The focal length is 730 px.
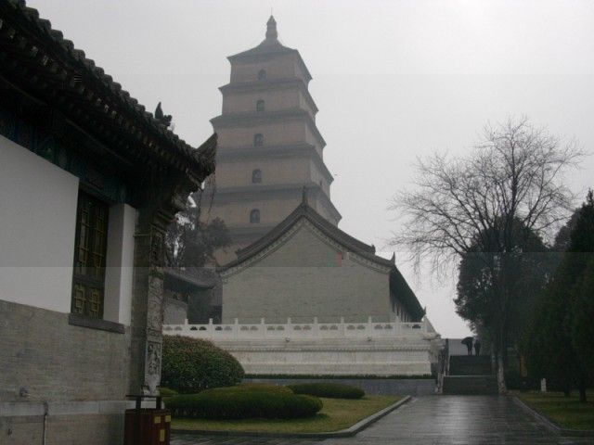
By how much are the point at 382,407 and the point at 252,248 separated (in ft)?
64.2

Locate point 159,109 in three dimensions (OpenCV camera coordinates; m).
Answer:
(-1.97, -1.61, 10.43)

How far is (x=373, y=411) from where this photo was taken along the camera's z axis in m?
19.4

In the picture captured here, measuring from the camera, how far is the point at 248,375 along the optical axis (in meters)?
31.4

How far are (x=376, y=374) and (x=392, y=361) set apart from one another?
875 mm

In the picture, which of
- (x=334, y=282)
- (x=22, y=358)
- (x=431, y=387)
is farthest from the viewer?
(x=334, y=282)

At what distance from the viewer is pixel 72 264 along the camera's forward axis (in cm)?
934

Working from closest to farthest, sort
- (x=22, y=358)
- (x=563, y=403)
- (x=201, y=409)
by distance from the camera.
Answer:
1. (x=22, y=358)
2. (x=201, y=409)
3. (x=563, y=403)

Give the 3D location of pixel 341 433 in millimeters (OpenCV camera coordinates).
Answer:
(858, 4110, 14211)

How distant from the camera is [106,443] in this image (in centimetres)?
961

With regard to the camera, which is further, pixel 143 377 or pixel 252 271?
pixel 252 271

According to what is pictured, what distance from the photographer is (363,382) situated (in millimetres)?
29672

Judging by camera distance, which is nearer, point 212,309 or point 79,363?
point 79,363

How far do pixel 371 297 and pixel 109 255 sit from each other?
1086 inches

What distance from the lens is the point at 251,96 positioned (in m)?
55.1

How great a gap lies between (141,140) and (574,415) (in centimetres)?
1305

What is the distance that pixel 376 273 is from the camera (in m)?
37.2

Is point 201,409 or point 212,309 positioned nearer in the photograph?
point 201,409

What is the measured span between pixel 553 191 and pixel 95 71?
26078 millimetres

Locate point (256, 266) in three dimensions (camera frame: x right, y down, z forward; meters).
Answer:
(-2.16, 2.36, 39.09)

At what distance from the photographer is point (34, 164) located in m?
8.50

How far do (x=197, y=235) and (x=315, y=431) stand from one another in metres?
36.4

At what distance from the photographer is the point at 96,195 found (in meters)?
10.1
